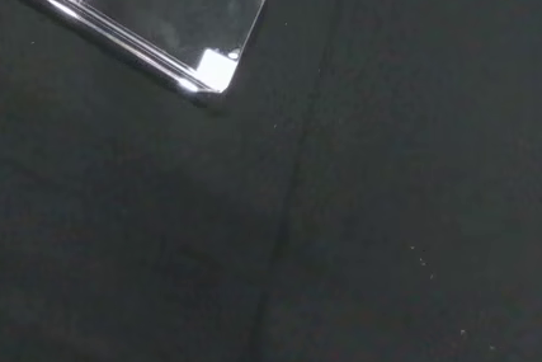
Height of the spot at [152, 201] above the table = 0.0 in.
